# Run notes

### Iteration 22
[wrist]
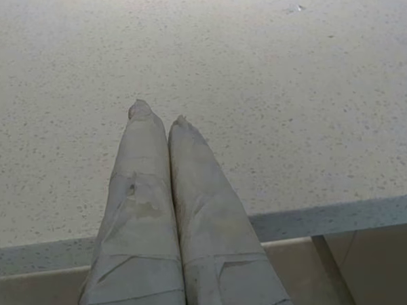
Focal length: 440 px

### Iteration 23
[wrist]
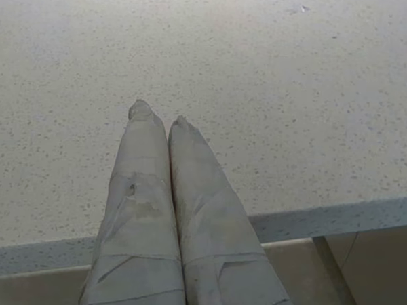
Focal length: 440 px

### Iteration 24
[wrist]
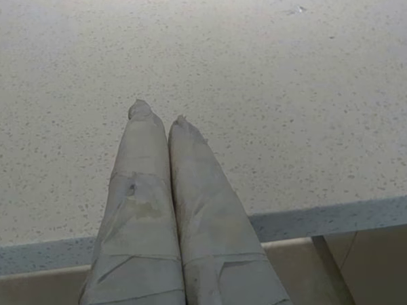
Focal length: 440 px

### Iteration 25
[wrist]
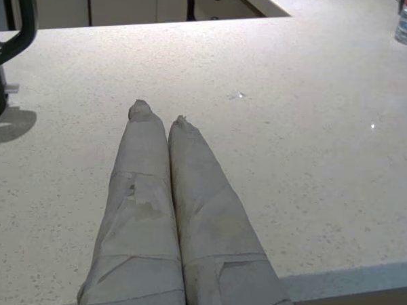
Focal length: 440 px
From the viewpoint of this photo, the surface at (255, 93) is 24 inches away.
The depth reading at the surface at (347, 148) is 21 inches.
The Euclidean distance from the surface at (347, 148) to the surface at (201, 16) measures 30 inches.
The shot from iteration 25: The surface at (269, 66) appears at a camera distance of 27 inches.
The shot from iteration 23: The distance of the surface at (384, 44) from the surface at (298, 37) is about 3 inches.
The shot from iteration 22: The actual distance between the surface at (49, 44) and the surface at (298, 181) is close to 13 inches.
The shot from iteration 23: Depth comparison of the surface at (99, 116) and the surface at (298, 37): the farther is the surface at (298, 37).
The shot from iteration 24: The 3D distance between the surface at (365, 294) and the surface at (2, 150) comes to 40 inches.
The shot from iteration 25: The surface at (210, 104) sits 23 inches from the camera.
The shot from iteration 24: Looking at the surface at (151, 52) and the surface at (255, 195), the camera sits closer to the surface at (255, 195).
